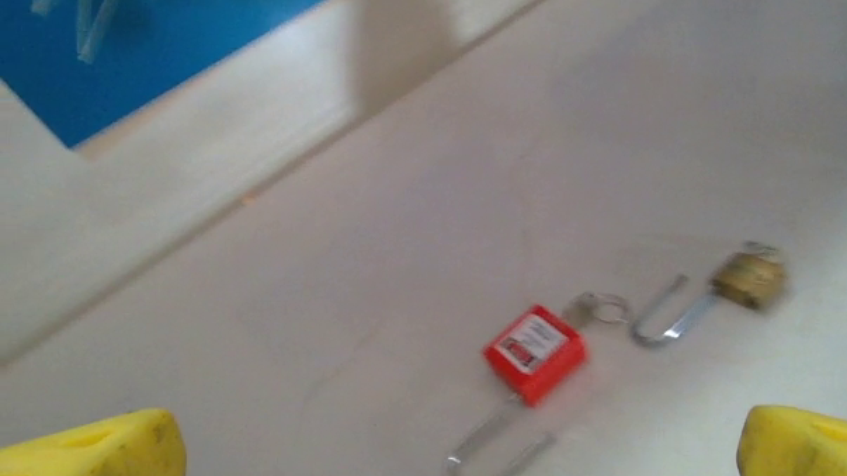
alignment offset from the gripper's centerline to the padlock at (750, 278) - 16 centimeters to the right, 8 centimeters down
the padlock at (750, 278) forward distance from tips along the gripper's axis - 19 centimeters
